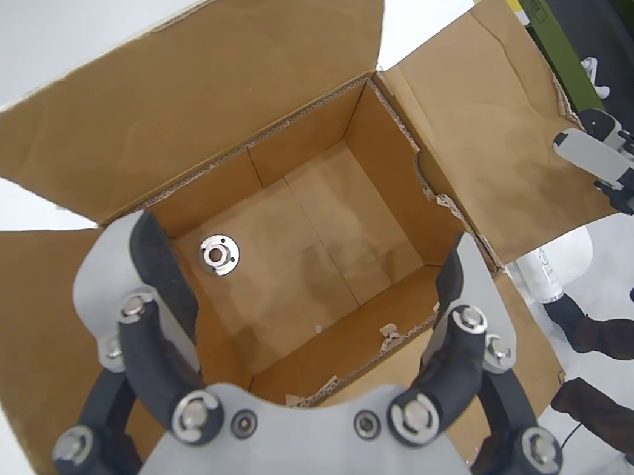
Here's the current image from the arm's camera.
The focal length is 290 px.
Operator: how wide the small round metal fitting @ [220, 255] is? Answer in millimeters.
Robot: About 51mm across.
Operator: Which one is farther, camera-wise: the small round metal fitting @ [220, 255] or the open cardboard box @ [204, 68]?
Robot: That would be the small round metal fitting.
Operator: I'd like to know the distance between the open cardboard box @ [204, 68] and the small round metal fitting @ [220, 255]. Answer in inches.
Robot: Straight line: 10.7in.
